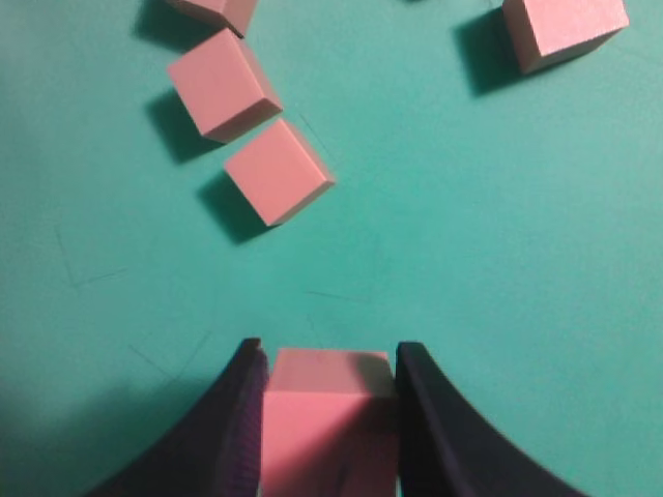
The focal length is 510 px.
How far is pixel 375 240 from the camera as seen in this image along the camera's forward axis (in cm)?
22.5

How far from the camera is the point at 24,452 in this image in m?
0.252

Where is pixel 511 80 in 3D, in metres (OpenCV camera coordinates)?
(0.075, -0.063, 0.216)

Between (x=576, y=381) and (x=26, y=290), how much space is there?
0.255m

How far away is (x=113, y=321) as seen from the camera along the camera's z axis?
0.791 feet

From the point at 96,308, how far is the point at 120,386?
0.039 meters

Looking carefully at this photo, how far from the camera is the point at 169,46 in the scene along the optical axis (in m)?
0.230

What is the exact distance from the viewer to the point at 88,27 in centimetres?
23.7

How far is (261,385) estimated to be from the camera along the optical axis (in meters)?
0.101

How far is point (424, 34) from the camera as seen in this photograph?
21.6 centimetres

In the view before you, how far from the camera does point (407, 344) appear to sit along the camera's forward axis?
0.374 feet

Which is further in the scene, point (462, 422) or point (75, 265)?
point (75, 265)

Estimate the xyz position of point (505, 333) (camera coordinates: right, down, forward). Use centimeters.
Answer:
(7.4, 4.5, 22.1)

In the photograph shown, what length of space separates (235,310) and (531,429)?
140 millimetres

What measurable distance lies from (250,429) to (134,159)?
0.185 metres

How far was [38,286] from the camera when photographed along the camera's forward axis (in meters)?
0.246

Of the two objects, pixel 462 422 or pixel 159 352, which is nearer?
pixel 462 422

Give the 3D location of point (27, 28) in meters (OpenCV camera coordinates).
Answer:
(-0.145, -0.095, 0.242)

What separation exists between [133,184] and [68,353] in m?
0.087

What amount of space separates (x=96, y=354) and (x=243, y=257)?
3.40 inches
